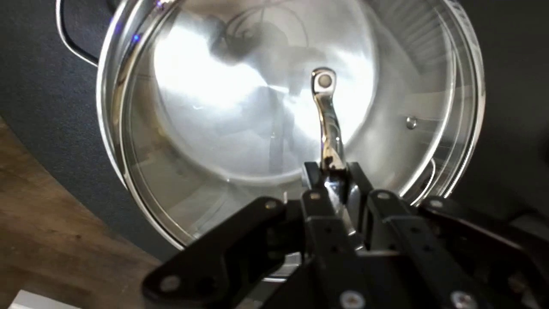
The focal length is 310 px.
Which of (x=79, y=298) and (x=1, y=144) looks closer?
(x=1, y=144)

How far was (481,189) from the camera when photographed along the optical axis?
450mm

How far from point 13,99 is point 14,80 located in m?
0.02

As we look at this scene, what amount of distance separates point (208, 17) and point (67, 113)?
0.16 m

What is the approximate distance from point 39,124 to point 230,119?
0.591 ft

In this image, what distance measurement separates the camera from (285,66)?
1.014ft

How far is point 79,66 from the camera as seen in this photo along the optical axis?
0.932 ft

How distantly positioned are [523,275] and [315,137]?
25.7 cm

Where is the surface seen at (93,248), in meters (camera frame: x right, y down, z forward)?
(-0.686, 0.350, 1.185)

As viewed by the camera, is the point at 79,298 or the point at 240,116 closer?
the point at 240,116

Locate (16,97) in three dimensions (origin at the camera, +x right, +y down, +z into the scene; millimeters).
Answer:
(-236, -52, 286)

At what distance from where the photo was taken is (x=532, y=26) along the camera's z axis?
1.129ft

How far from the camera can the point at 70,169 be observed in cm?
32.6

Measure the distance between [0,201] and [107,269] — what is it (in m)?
0.43

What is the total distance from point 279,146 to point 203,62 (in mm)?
115

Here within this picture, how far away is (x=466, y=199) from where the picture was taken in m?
0.45

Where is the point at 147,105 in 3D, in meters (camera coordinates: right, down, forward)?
(-0.118, -0.045, 0.289)

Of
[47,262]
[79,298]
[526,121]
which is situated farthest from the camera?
[79,298]

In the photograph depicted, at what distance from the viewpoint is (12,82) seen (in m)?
0.28

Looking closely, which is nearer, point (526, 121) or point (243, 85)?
point (243, 85)

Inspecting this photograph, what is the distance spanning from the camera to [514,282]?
0.10 meters

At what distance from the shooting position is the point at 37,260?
1.16 meters

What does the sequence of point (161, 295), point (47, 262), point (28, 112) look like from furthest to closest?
1. point (47, 262)
2. point (28, 112)
3. point (161, 295)
